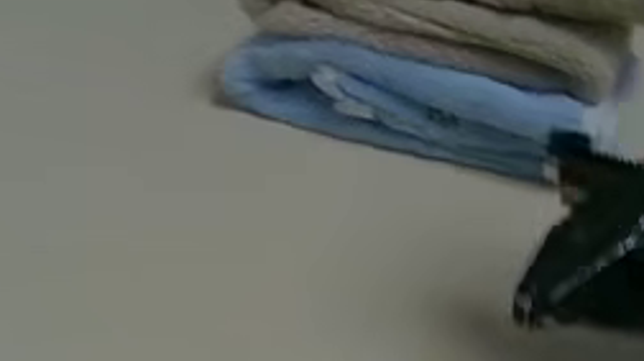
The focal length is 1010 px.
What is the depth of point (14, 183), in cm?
39.0
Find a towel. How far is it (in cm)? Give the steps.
Position in the image: (333, 88)
Edge pixels: (404, 153), (425, 66)
Size in the image = √((425 − 404)² + (153 − 66)²) = 89 px
True size ≈ 3.9 cm
Distance = focal length × true size / size in the image = 1010 × 3.9 / 89 = 44.3 cm
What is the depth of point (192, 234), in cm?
37.0
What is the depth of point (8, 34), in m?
0.511
